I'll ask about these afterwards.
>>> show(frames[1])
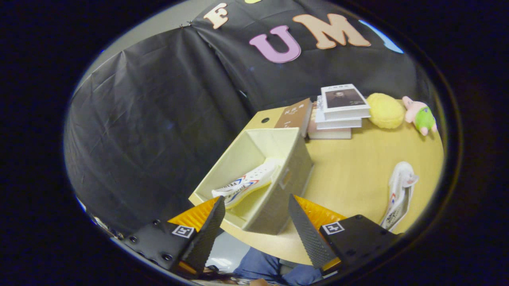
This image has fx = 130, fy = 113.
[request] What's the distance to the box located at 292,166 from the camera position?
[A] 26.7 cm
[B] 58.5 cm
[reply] A
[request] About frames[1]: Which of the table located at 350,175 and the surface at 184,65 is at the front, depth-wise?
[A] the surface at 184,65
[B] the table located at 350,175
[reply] B
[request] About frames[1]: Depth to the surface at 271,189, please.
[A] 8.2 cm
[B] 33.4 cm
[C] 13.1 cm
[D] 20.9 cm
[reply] D
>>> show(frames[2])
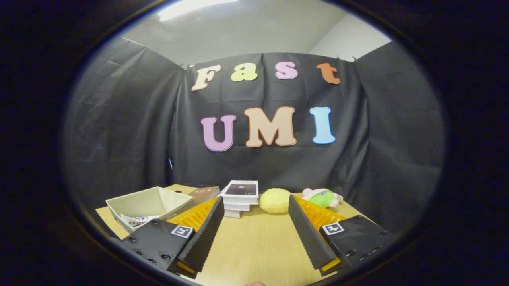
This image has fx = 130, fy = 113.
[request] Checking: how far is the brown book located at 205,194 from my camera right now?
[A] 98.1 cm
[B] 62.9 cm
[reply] B
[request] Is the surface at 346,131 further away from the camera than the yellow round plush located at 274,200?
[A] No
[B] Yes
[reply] B
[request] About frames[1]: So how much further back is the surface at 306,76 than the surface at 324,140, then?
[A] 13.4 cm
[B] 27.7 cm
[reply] B
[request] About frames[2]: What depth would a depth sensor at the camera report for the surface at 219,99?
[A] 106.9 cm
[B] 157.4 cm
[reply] A
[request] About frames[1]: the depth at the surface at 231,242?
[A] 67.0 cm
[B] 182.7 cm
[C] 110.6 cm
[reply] C
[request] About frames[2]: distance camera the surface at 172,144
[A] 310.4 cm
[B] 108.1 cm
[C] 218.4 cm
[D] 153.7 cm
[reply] B
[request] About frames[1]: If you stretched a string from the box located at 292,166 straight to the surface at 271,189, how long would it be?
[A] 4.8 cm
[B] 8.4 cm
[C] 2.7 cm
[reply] B
